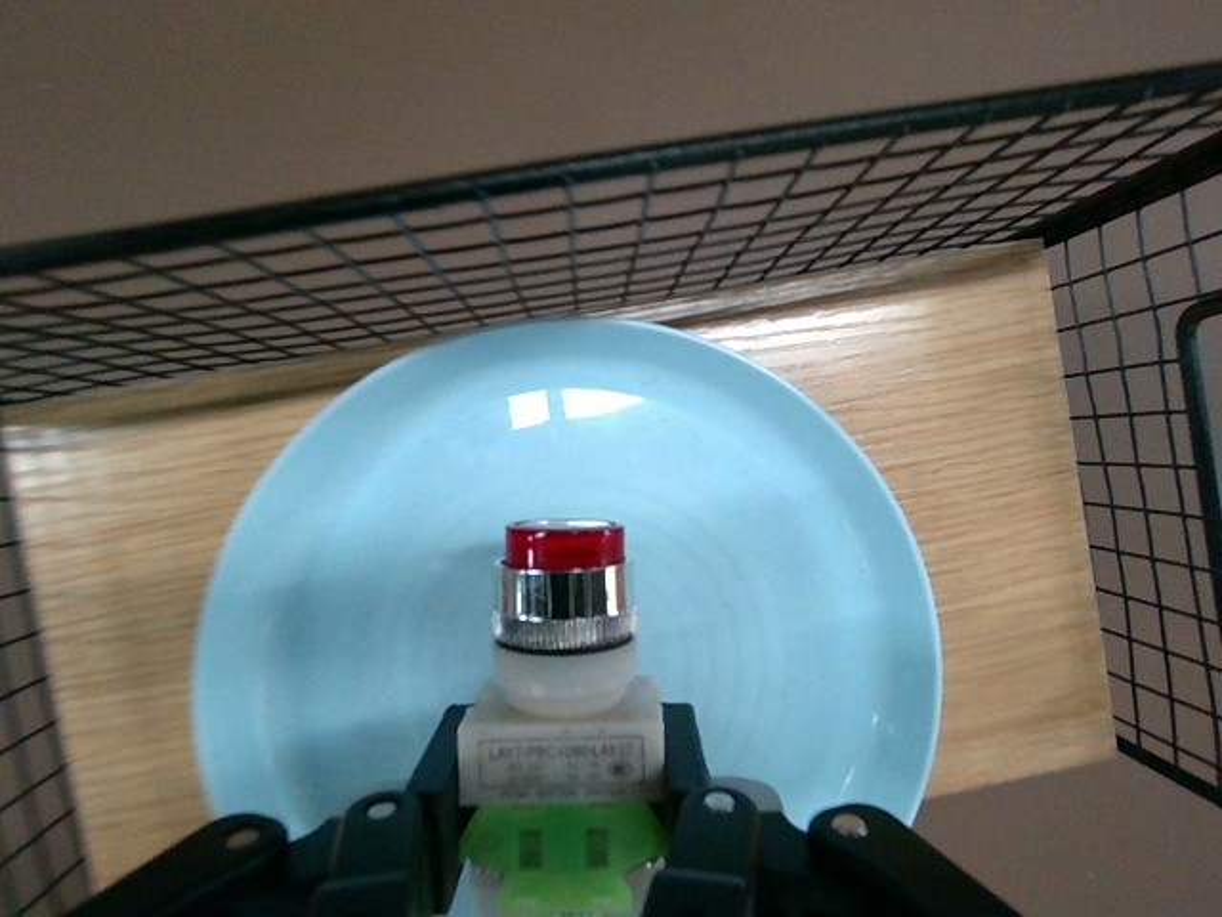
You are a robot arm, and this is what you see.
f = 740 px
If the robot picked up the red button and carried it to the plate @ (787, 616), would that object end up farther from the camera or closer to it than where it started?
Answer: farther
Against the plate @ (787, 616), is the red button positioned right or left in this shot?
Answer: left
